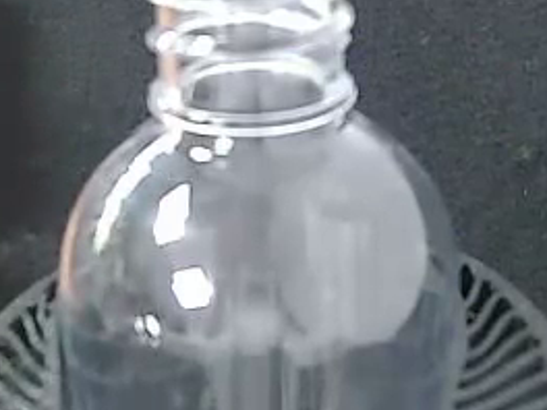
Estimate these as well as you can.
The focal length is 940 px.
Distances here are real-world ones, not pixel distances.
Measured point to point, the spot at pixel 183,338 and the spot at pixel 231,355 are 0.6 cm apart.
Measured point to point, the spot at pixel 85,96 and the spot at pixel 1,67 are 3.2 cm apart.
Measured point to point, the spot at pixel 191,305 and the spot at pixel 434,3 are 17.6 cm apart.
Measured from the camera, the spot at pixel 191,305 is 10.9 cm away.
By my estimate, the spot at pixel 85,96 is 26.8 cm from the camera.
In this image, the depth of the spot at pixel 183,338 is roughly 10.9 cm.
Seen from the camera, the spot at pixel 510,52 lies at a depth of 24.9 cm.
